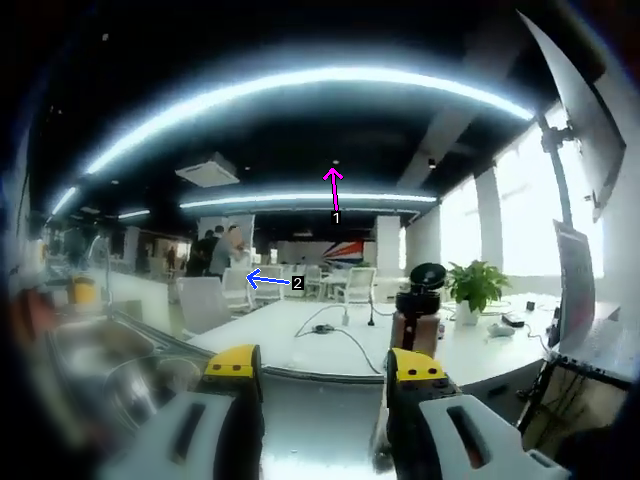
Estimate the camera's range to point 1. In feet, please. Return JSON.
{"result_ft": 12.3}

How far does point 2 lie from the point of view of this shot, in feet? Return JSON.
{"result_ft": 8.6}

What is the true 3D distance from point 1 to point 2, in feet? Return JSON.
{"result_ft": 7.9}

